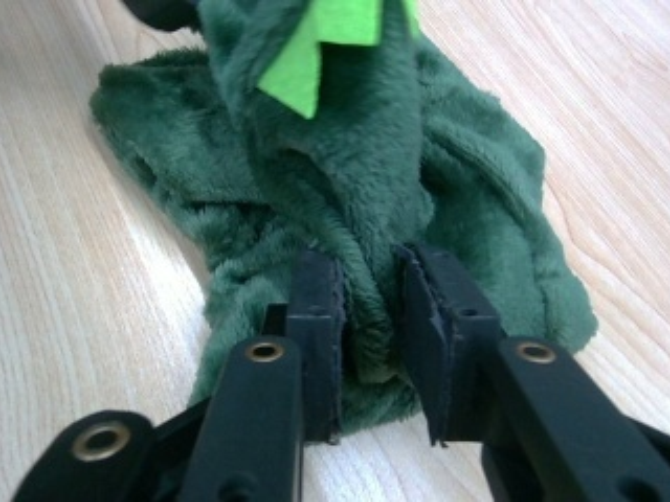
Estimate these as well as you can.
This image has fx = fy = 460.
Input: Who is nearer to the camera, the surface at (x=218, y=126) or the surface at (x=541, y=229)? Tell me briefly.
Output: Going with the surface at (x=541, y=229).
Input: What distance separates the cloth at pixel (x=361, y=197) from the camera? Tell me briefly.
Output: 0.093 meters or so.
